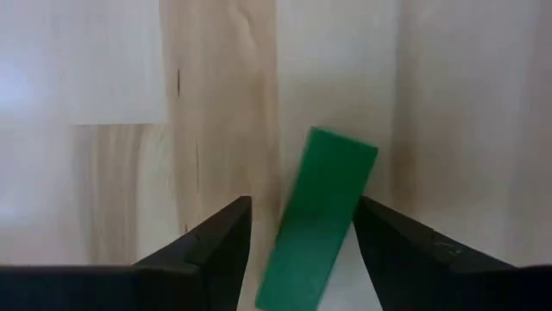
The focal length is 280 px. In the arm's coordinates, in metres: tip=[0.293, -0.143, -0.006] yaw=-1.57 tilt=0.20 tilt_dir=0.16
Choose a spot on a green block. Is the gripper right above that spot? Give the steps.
Green block: pixel (338, 158)
Going straight down, the gripper lands at: (304, 207)
Gap right in the picture: about 0.011 m
Gap up in the picture: about 0.020 m
Picture right, in the arm's axes = (cos(yaw), sin(yaw)) = (cos(-1.57), sin(-1.57)) = (0.001, -1.000)
Picture up, in the arm's axes = (-sin(yaw), cos(yaw)) = (1.000, 0.001)
Move = gap right * picture right + gap up * picture up = 0.011 * (0.001, -1.000) + 0.020 * (1.000, 0.001) = (0.020, -0.011) m
Goal = tip + move = (0.293, -0.143) + (0.020, -0.011) = (0.313, -0.154) m
Distance to move = sqrt(0.020^2 + (-0.011)^2) = 0.023 m
Lined up (within 0.02 m)? 0.023 >= 0.02, so no
